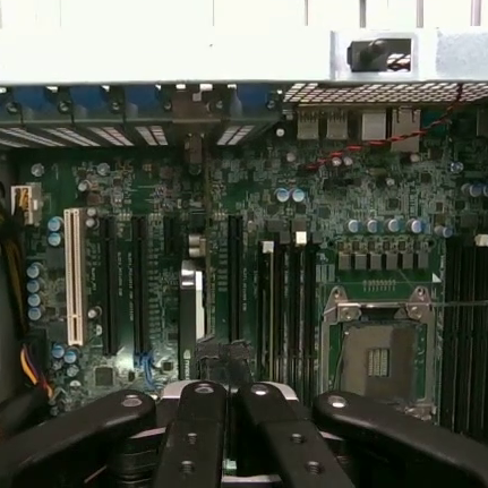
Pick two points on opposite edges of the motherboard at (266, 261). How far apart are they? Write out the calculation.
Actual size ≈ 27.3 cm
Edges: (29, 260), (445, 263)
Size in the image = sqrt((445 - 29)^2 + (263 - 260)^2) = 416 px
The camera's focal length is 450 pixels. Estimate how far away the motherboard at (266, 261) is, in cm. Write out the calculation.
Depth = focal length * actual size / size in the image = 450 * 27.3 / 416 = 29.5 cm
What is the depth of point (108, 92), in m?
0.172
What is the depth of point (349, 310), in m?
0.288
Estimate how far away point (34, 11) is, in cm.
29.4
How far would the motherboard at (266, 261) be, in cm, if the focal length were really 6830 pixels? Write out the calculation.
Depth = focal length * actual size / size in the image = 6830 * 27.3 / 416 = 448.2 cm
